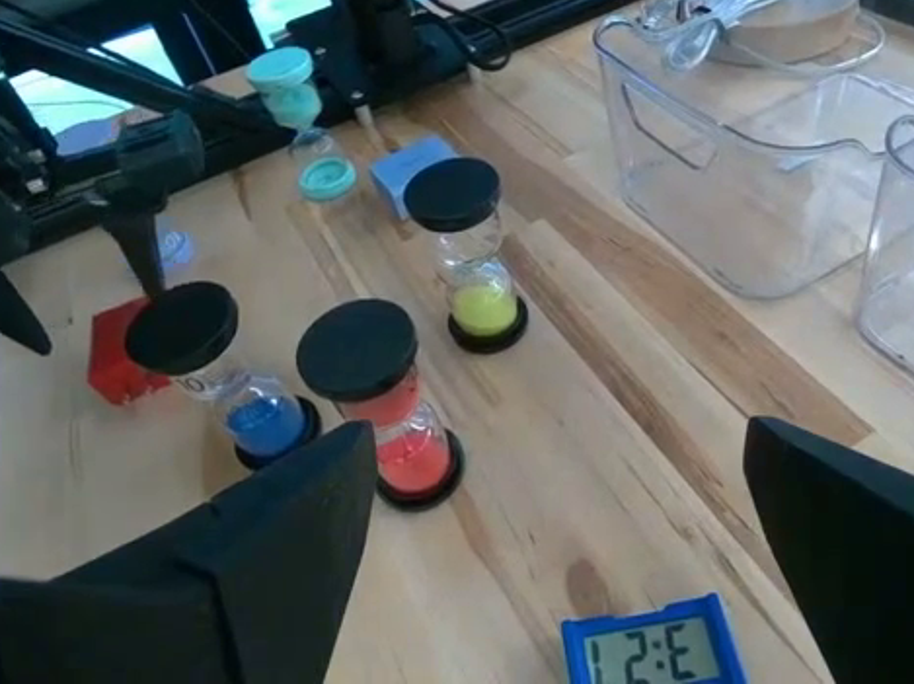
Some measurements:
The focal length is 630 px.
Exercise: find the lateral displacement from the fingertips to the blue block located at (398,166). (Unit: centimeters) Left: 9.3 centimeters.
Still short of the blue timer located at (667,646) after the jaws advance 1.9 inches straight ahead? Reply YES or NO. YES.
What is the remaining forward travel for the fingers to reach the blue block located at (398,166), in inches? 14.3 inches.
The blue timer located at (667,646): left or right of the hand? Right.
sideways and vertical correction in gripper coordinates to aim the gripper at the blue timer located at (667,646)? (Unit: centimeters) Right: 4.7 centimeters, down: 13.8 centimeters.
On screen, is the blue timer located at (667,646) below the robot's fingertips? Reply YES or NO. YES.
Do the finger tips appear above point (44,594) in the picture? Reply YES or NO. YES.
